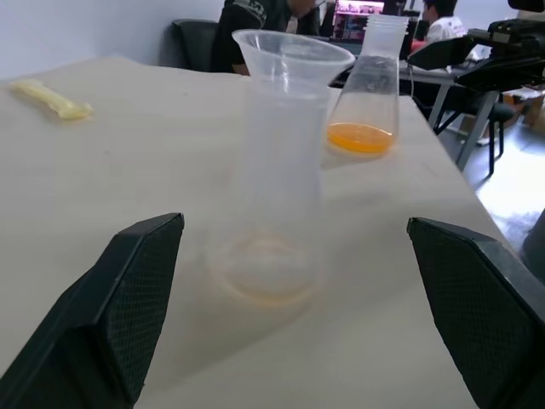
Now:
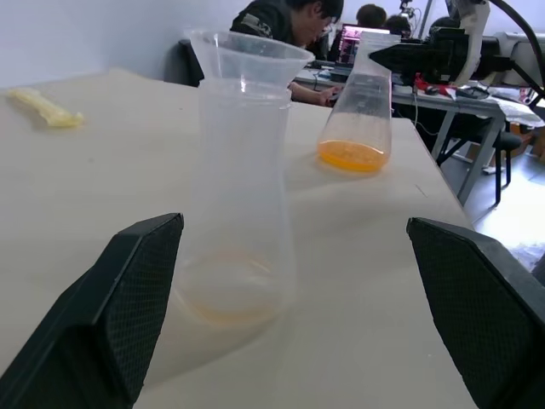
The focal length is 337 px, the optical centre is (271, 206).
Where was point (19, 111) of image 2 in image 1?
[26, 104]
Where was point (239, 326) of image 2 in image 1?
[282, 306]
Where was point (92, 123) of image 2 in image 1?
[102, 114]
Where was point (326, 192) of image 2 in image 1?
[339, 174]
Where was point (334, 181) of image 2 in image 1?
[345, 163]
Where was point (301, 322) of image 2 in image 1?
[336, 299]
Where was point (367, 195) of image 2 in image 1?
[378, 176]
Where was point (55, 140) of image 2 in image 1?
[70, 133]
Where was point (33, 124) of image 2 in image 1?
[44, 118]
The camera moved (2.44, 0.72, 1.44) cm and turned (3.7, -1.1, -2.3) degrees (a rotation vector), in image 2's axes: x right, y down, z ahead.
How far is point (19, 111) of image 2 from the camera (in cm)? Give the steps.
In image 1: (26, 104)
Lens distortion: small
Without the rotation = (26, 104) rotated by (-3.7, 1.1, 2.3) degrees = (44, 119)
Parallax in x = 44 - 19 = 25 px
Pixels from centre = 44 - 271 = -227 px
Depth = (focal length * move right - pixels from centre * move ahead) / parallax = (337 * 2.44 - (-227) * 1.44) / 25 = (822.28 - (-326.88)) / 25 = 1149.16 / 25 = 46.0 cm
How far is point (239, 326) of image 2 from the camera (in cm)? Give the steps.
In image 1: (282, 306)
Lens distortion: small
Without the rotation = (282, 306) rotated by (-3.7, 1.1, 2.3) degrees = (284, 331)
Parallax in x = 284 - 239 = 45 px
Pixels from centre = 284 - 271 = 13 px
Depth = (focal length * move right - pixels from centre * move ahead) / parallax = (337 * 2.44 - 13 * 1.44) / 45 = (822.28 - 18.72) / 45 = 803.56 / 45 = 17.9 cm
